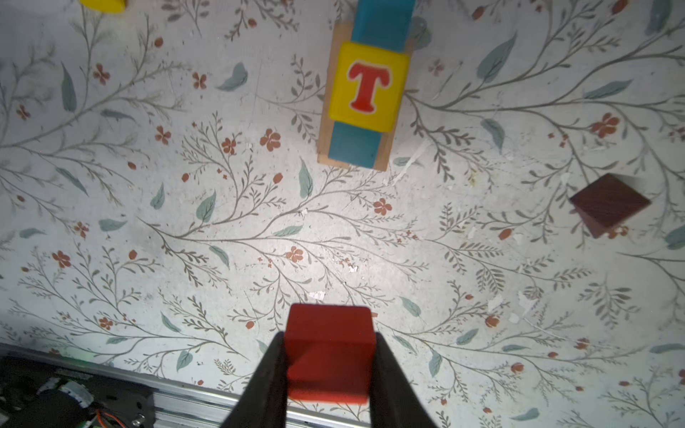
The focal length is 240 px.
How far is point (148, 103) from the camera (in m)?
0.198
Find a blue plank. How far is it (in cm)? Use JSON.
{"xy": [356, 146], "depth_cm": 14.8}
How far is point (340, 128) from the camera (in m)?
0.145
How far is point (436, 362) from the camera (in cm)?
23.9
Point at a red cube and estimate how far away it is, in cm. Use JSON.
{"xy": [329, 356], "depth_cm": 8.1}
